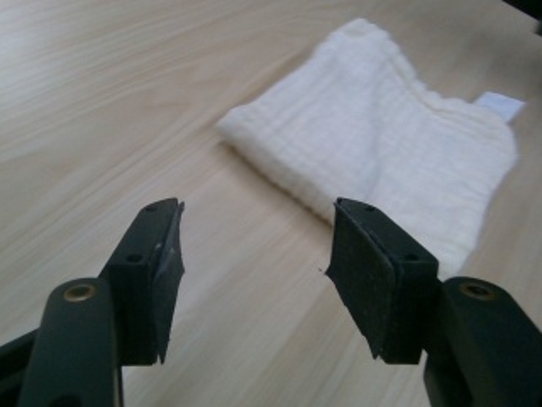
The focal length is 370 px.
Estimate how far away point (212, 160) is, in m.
0.21
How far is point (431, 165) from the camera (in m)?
0.24
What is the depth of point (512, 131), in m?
0.28
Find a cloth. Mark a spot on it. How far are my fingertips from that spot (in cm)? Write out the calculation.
Where the fingertips would meet: pixel (253, 228), depth ≈ 11.4 cm
Cloth: pixel (348, 133), depth ≈ 20.9 cm
Ahead = object depth - fingertip depth = 20.9 - 11.4 = 9.5 cm
Right of the fingertips ≈ 6.2 cm
Down from the fingertips ≈ -4.8 cm
Distance = sqrt(ahead^2 + right^2 + down^2) = sqrt(9.5^2 + 6.2^2 + (-4.8)^2) = 12.3 cm
